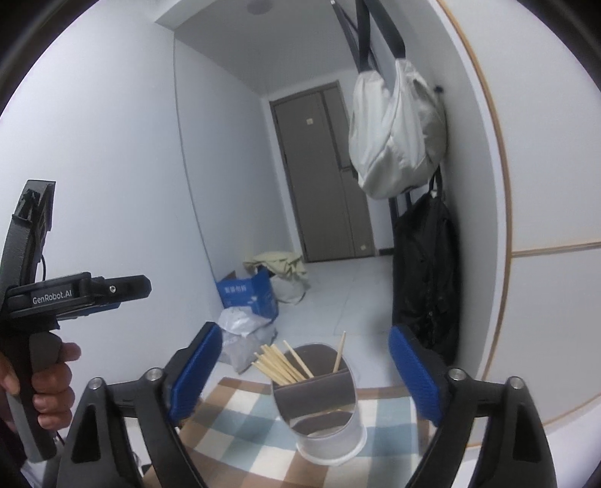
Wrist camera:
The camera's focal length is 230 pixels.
Prompt: Compare the depth of the spot at (491,236) and the spot at (246,181); which is closer to the camera?
[a] the spot at (491,236)
[b] the spot at (246,181)
Response: [a]

Prompt: Compare the depth of the spot at (374,100) and the spot at (357,307); which is closer to the camera?
[a] the spot at (374,100)
[b] the spot at (357,307)
Response: [a]

Prompt: Compare the depth of the spot at (335,181) and the spot at (233,191); which is closer to the camera?
[a] the spot at (233,191)
[b] the spot at (335,181)
Response: [a]

Prompt: What's the length of the vector from the spot at (491,236) to the spot at (233,191)?
[a] 2.80 metres
[b] 1.82 metres
Response: [b]

